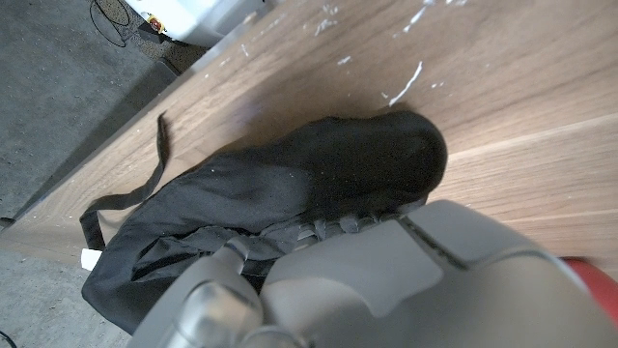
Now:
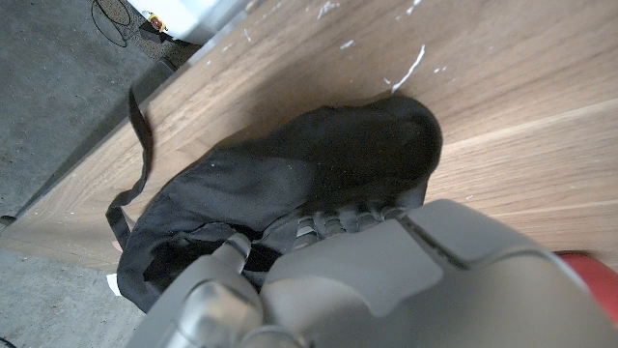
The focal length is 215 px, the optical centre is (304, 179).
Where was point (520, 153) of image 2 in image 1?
[518, 164]
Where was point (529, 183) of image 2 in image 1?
[527, 192]
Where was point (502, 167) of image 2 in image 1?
[500, 177]
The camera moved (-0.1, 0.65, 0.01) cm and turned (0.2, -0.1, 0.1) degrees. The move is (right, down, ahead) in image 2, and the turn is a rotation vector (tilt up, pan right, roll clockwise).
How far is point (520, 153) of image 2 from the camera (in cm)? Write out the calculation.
In image 1: (518, 164)
Lens distortion: small
With the camera's turn undone = (518, 164) rotated by (-0.2, 0.1, -0.1) degrees = (519, 164)
Parallax in y = 164 - 153 = 11 px
Pixels from centre = 164 - 179 = -15 px
Depth = (focal length × move down - pixels from centre × move ahead) / parallax = (215 × 0.65 - (-15) × 0.01) / 11 = (139.75 - (-0.15)) / 11 = 139.9 / 11 = 12.7 cm
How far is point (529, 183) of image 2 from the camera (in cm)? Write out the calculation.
In image 1: (527, 192)
Lens distortion: small
With the camera's turn undone = (527, 192) rotated by (-0.2, 0.1, -0.1) degrees = (528, 192)
Parallax in y = 192 - 183 = 9 px, too small to triangulate
Depth by eye ≈ 15.1 cm
